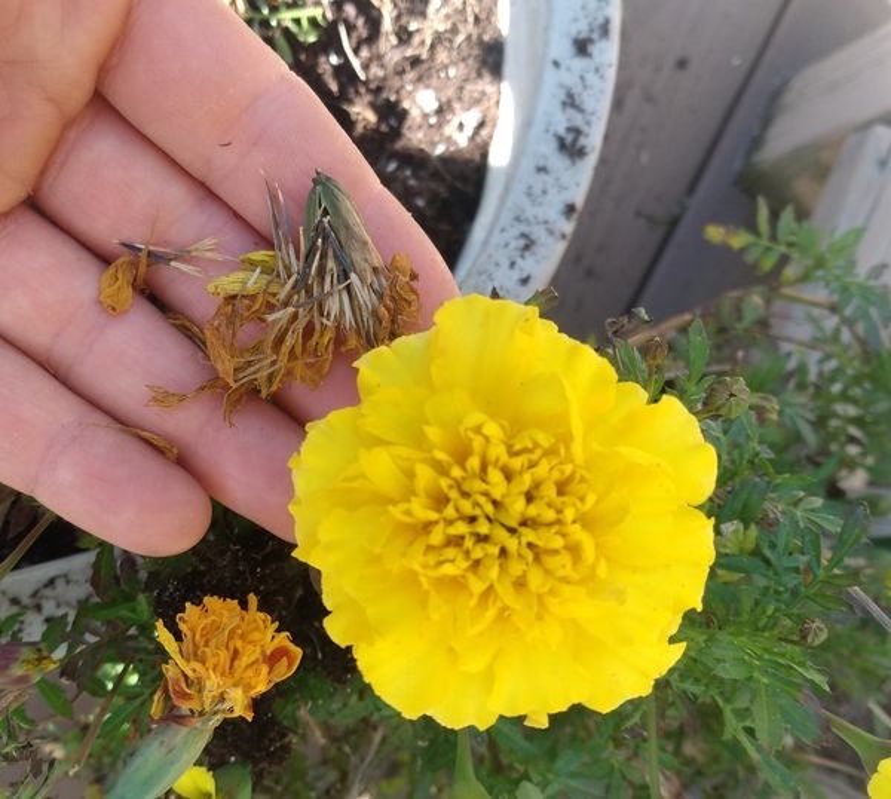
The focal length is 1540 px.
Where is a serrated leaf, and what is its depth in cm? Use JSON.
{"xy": [850, 535], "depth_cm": 29.0}
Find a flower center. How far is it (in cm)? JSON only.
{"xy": [501, 511], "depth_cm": 24.9}
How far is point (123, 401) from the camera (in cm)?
31.4
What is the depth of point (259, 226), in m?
0.319
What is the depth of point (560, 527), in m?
0.247
